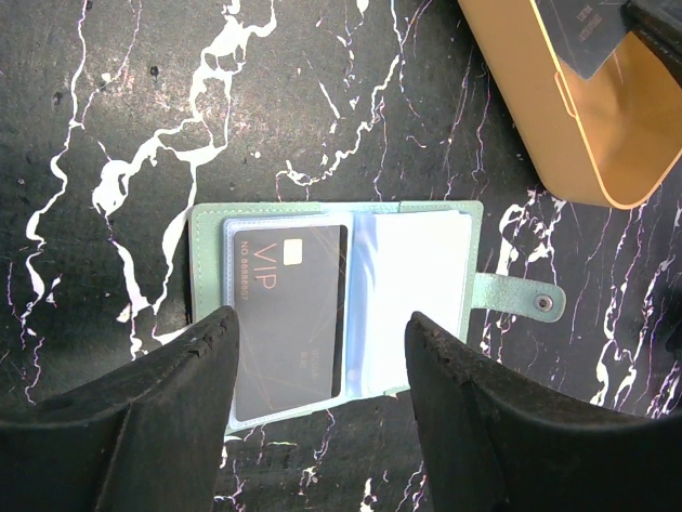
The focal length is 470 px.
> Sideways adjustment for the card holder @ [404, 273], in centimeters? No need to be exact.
Right 4 cm.
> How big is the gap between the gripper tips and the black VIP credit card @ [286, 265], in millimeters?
56 mm.
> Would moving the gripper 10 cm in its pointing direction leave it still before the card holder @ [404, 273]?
No.
